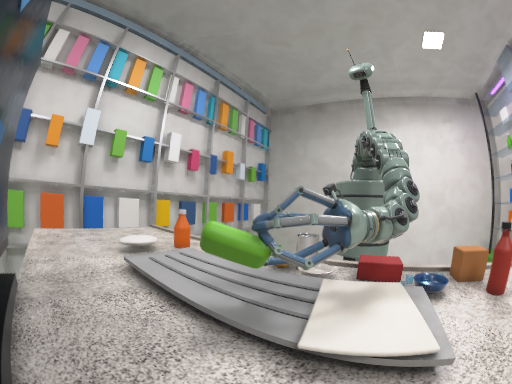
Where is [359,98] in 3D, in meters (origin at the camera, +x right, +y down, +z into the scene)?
(2.010, -1.816, 3.267)

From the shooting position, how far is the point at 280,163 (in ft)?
13.62

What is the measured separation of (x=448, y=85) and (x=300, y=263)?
413.5 centimetres

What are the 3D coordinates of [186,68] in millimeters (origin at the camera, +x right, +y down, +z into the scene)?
(-915, -1625, 2199)

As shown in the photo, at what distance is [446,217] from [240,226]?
359.7 centimetres

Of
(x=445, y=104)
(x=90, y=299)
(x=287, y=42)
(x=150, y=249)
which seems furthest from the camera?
(x=445, y=104)

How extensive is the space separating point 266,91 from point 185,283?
3734 millimetres

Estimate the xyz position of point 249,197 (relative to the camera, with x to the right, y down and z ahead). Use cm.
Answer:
(-11.3, 9.5, 349.2)

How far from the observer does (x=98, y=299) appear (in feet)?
0.87

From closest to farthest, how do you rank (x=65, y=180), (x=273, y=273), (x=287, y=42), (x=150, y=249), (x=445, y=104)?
1. (x=273, y=273)
2. (x=150, y=249)
3. (x=65, y=180)
4. (x=287, y=42)
5. (x=445, y=104)

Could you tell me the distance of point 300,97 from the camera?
3.58m

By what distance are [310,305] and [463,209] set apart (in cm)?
394.6

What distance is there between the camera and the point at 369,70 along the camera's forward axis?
0.89 metres

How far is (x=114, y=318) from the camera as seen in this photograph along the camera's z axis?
0.745 feet

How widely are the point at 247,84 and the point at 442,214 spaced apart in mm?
4137

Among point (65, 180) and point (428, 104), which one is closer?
point (65, 180)

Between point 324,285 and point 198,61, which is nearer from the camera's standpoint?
point 324,285

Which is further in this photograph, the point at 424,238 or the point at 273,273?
the point at 424,238

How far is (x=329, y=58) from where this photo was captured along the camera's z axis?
230.6cm

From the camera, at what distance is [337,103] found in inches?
139.20

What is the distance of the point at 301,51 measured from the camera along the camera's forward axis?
7.380 feet

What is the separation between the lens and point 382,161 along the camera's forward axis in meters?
0.46

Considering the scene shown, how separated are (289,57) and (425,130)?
2694mm
